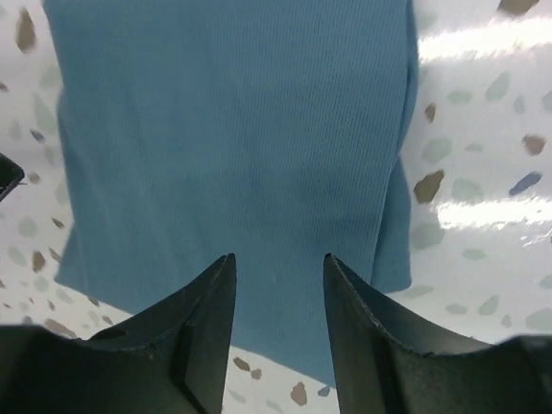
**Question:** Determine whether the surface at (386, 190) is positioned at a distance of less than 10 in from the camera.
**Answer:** Yes.

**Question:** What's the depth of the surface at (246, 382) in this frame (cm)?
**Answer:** 27.3 cm.

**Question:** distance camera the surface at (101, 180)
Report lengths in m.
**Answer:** 0.240 m.

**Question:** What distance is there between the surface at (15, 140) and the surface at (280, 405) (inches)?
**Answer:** 10.5 in.

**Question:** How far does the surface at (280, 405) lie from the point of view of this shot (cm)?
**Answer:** 27.1 cm.

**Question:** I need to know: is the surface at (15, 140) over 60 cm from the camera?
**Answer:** No.

